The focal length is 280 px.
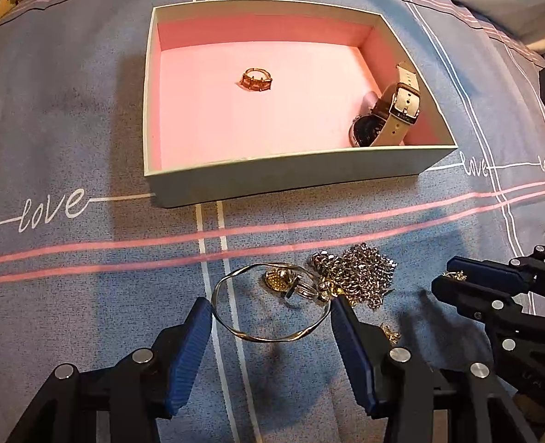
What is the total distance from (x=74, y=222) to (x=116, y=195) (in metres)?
0.034

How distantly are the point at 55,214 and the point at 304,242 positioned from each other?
0.169 m

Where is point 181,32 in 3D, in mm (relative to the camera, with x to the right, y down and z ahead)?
(-74, -155, 185)

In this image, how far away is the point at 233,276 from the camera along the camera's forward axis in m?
0.164

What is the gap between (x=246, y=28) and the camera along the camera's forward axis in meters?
0.200

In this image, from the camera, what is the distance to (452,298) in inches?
5.47

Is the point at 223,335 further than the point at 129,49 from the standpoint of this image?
No

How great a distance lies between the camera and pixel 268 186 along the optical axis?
0.170 metres

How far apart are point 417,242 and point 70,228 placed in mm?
244

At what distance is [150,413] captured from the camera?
0.177ft

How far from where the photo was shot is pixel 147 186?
6.62 inches

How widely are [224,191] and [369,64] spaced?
194 millimetres

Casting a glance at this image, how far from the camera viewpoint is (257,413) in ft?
0.458

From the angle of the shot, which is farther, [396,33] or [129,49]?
[396,33]

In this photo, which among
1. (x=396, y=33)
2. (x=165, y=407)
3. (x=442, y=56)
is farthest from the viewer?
(x=442, y=56)

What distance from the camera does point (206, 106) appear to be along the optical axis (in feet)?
0.625

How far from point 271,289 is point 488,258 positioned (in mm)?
203

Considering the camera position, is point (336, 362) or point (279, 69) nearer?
point (336, 362)

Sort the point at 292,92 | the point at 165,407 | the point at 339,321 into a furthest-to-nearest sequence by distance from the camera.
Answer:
the point at 292,92 → the point at 339,321 → the point at 165,407

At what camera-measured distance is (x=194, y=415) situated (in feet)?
0.434

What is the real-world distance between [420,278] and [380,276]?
0.117 feet

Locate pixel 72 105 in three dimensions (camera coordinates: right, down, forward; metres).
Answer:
(-0.160, -0.095, 0.171)

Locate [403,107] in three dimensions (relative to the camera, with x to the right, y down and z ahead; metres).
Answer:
(0.084, -0.073, 0.157)
